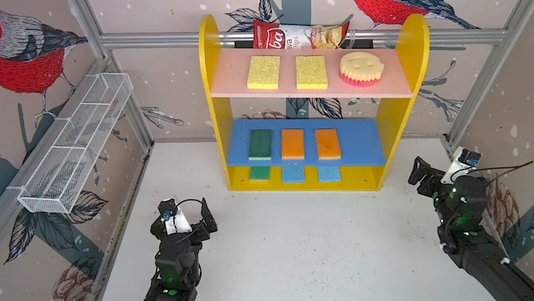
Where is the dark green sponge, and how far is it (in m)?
(260, 140), 1.005 m
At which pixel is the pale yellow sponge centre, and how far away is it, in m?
(293, 139), 1.015 m
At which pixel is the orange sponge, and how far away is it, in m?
(328, 146), 0.998 m
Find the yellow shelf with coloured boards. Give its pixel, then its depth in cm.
(287, 133), 102.5 cm
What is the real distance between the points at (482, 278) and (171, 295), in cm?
57.0
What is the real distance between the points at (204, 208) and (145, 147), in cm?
64.6
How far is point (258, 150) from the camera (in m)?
0.986
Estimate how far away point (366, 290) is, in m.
0.864
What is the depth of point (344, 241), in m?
0.955
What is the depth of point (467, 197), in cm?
61.4
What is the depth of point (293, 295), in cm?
86.1
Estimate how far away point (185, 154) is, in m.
1.224
